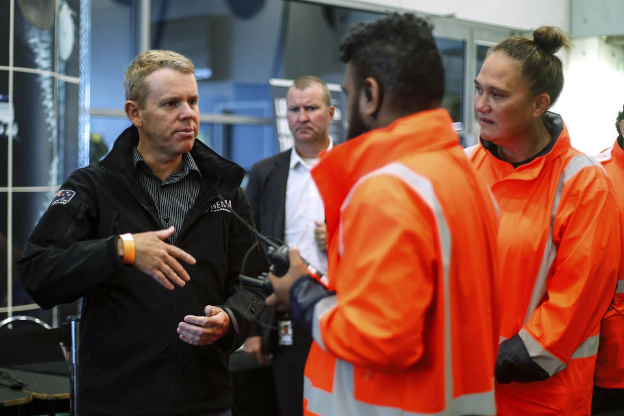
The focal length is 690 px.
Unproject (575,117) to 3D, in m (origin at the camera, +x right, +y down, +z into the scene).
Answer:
(2.94, -1.01, 7.66)

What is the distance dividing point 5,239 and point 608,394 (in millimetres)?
2752

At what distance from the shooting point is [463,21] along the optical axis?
6.89 meters

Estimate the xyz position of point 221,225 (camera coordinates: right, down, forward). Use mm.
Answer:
(-265, 51, 2020)

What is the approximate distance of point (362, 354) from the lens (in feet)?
4.05

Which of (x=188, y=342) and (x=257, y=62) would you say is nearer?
(x=188, y=342)

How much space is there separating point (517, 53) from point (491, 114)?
19cm

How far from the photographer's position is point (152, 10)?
9.37m

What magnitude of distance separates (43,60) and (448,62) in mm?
4847

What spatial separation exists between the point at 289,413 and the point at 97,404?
5.03ft

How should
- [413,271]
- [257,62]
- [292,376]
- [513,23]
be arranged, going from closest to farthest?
1. [413,271]
2. [292,376]
3. [513,23]
4. [257,62]

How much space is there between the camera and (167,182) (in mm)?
2031

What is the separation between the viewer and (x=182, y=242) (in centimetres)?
194

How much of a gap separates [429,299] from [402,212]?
18 centimetres

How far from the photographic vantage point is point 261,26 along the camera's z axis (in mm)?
10008

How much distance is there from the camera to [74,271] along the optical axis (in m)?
1.75

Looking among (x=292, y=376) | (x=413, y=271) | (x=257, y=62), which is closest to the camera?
(x=413, y=271)

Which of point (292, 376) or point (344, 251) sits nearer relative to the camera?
point (344, 251)

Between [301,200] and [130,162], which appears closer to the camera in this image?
[130,162]

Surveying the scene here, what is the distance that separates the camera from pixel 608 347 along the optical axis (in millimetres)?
2398

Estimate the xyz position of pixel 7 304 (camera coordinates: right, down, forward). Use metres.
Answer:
(-1.50, 0.48, 3.38)

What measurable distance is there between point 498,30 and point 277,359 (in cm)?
517

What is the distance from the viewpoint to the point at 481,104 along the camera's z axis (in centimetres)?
201
